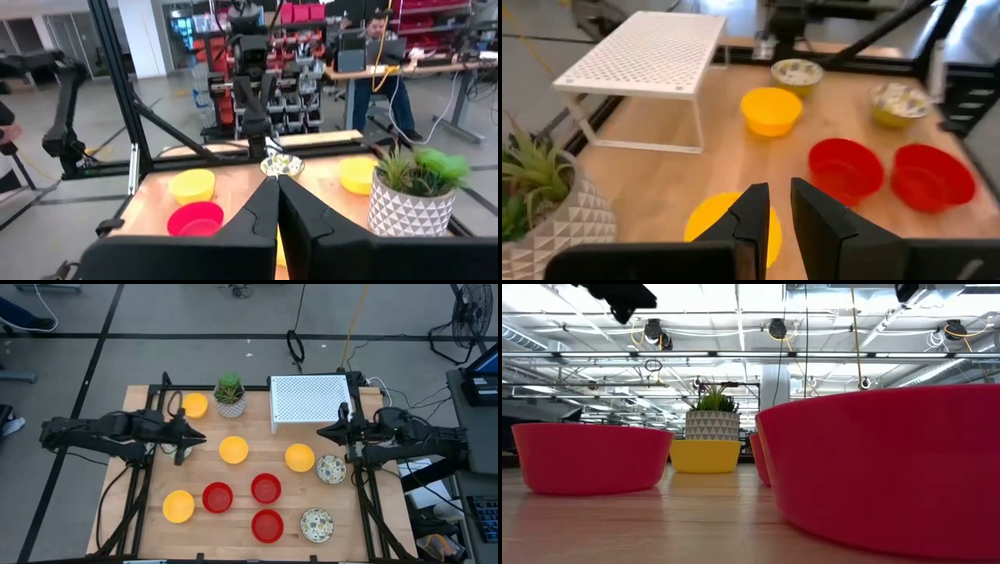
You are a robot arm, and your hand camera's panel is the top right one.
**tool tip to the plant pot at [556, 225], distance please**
The gap is 9.8 inches.

